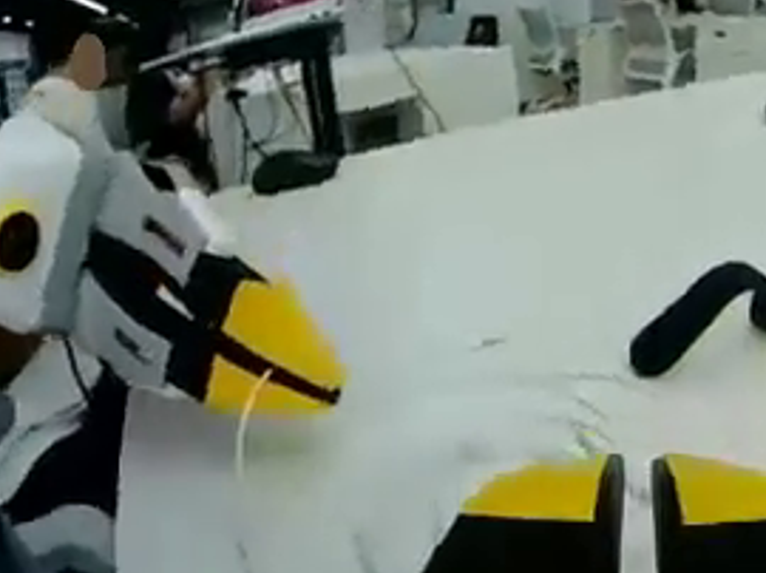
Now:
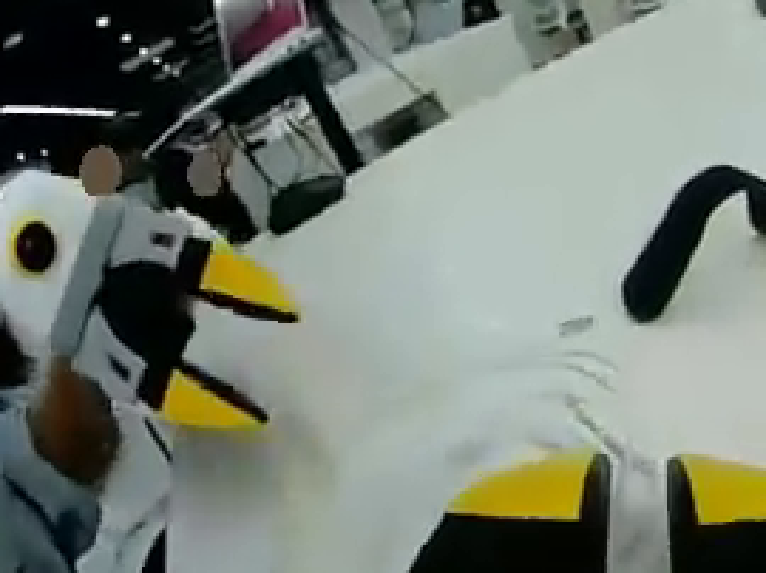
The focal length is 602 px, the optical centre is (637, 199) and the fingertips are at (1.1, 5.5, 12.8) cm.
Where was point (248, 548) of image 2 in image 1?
[215, 517]
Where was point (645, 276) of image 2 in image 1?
[653, 342]
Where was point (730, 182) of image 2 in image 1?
[742, 280]
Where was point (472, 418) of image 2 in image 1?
[469, 427]
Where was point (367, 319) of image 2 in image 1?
[356, 309]
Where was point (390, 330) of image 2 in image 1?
[381, 326]
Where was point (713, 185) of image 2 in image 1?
[729, 280]
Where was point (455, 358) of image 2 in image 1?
[452, 369]
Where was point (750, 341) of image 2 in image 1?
[741, 415]
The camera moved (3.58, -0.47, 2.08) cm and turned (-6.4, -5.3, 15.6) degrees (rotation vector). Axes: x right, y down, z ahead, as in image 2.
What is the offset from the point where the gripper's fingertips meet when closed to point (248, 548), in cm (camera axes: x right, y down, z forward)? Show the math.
Match in image 1: (215, 517)
Lens distortion: too large to triangulate
Estimated depth ~ 15.3 cm
Right of the camera ~ -13.8 cm
Down from the camera ~ 12.5 cm
Offset = (right, down, depth) - fingertips = (-13.8, 12.5, 15.3) - (1.1, 5.5, 12.8) = (-14.9, 7.0, 2.5) cm
Between the fingers? no
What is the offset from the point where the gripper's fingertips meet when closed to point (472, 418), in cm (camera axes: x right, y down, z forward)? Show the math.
Match in image 1: (469, 427)
Lens distortion: significant, but it mostly cancels in the depth
Corrected for the turn = (469, 427) rotated by (6.4, 5.3, -15.6) degrees = (587, 378)
Parallax in x = 587 - 472 = 115 px
Pixels from centre = 587 - 637 = -50 px
Depth = (focal length * move right - pixels from centre * move ahead) / parallax = (602 * 3.58 - (-50) * 2.08) / 115 = (2155.16 - (-104)) / 115 = 2259.16 / 115 = 19.6 cm
Right of the camera ~ -5.8 cm
Down from the camera ~ 7.8 cm
Offset = (right, down, depth) - fingertips = (-5.8, 7.8, 19.6) - (1.1, 5.5, 12.8) = (-6.9, 2.3, 6.8) cm
Between the fingers? no
